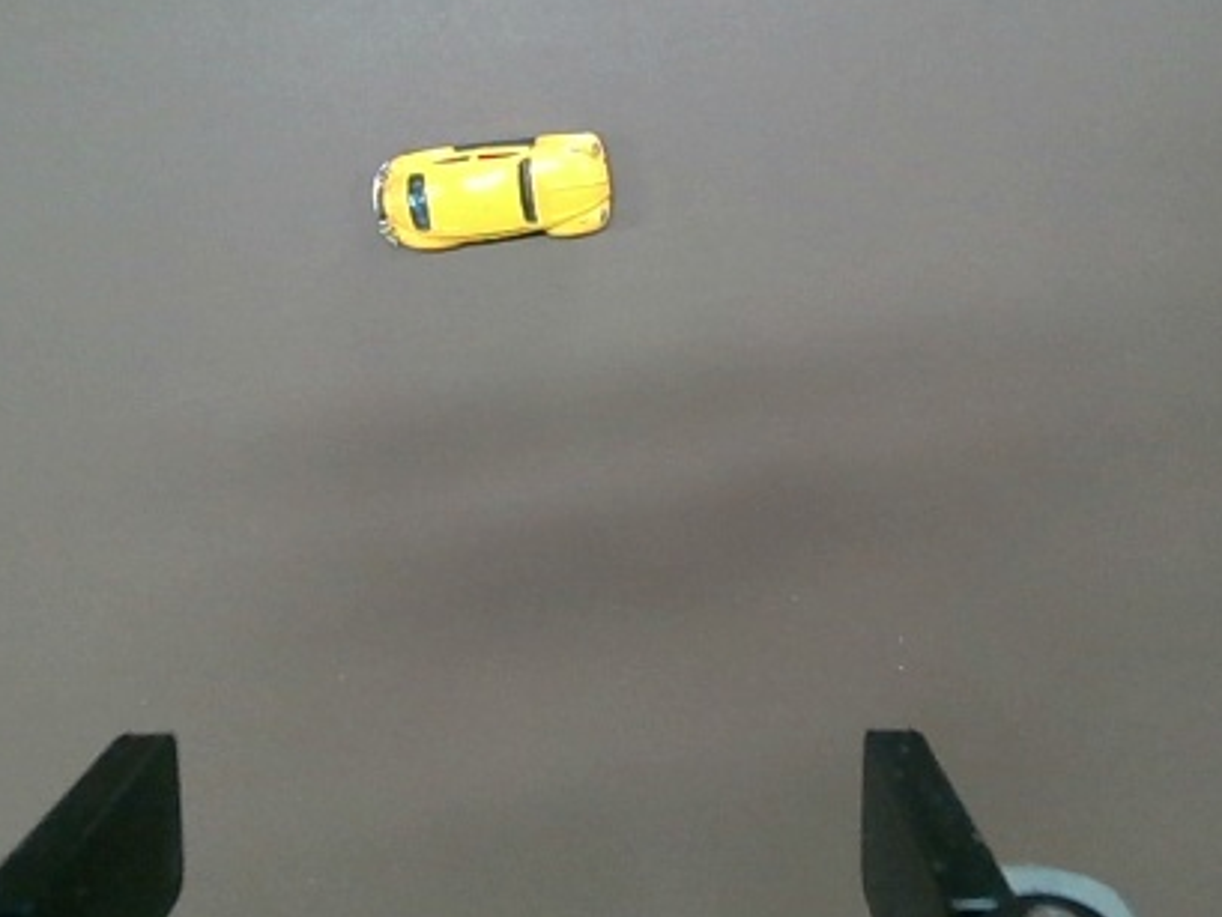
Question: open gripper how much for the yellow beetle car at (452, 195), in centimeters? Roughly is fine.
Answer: The yellow beetle car at (452, 195) is approximately 4 centimeters in width.

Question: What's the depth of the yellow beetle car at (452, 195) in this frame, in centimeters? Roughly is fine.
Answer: Along the camera's viewing axis, the yellow beetle car at (452, 195) is 53 centimeters out.

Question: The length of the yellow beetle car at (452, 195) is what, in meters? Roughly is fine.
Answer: The span of the yellow beetle car at (452, 195) along its longest direction is 0.11 meters.

